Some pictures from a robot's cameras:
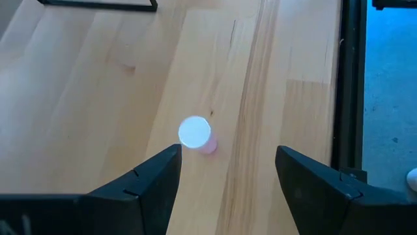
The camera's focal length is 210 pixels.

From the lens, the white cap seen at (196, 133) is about 17.0 centimetres away.
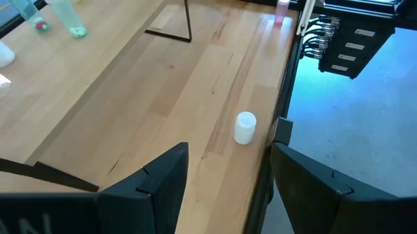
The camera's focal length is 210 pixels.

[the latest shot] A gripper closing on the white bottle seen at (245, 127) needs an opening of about 3.4 centimetres.
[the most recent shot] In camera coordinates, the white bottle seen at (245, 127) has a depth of 32.7 centimetres.
